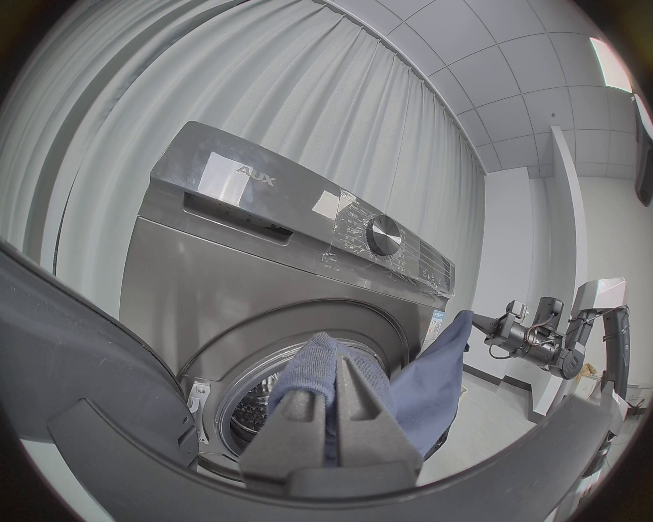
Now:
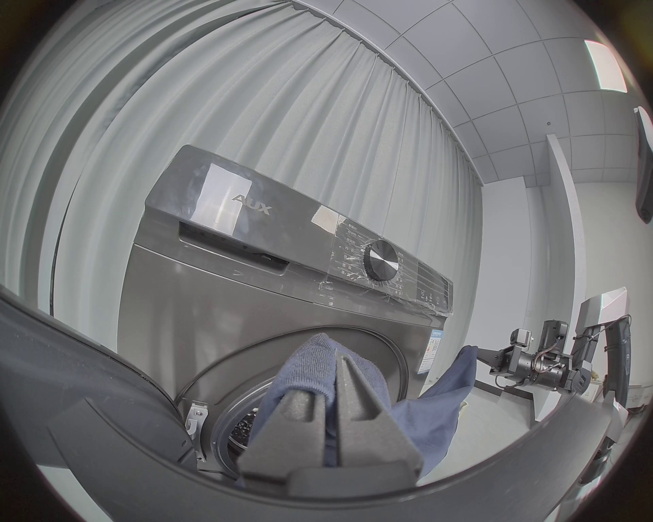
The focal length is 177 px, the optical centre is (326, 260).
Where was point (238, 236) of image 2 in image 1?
[243, 205]
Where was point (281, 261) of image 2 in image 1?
[284, 232]
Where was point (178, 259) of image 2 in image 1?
[182, 230]
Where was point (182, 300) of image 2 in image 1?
[185, 272]
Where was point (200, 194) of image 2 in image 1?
[206, 166]
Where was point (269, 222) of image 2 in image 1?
[273, 193]
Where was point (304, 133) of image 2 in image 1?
[305, 117]
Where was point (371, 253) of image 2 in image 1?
[374, 228]
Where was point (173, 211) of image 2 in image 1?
[178, 182]
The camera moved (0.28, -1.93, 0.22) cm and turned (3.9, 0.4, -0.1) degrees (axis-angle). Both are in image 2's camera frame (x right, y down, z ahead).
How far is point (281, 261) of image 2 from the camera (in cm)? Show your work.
Same point in image 1: (284, 232)
Lens distortion: small
Without the rotation = (284, 232) rotated by (-3.9, -0.4, 0.1) degrees = (283, 244)
Parallax in y = 244 - 261 = -17 px
Pixels from centre = 244 - 260 = -16 px
Depth = (focal length · move down - pixels from centre · move ahead) / parallax = (177 · (-1.93) - (-16) · 0.22) / (-17) = (-341.61 - (-3.52)) / (-17) = -338.09 / (-17) = 19.9 cm
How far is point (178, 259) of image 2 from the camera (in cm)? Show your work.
Same point in image 1: (182, 230)
Lens distortion: too large to triangulate
Estimated depth ≈ 14.4 cm
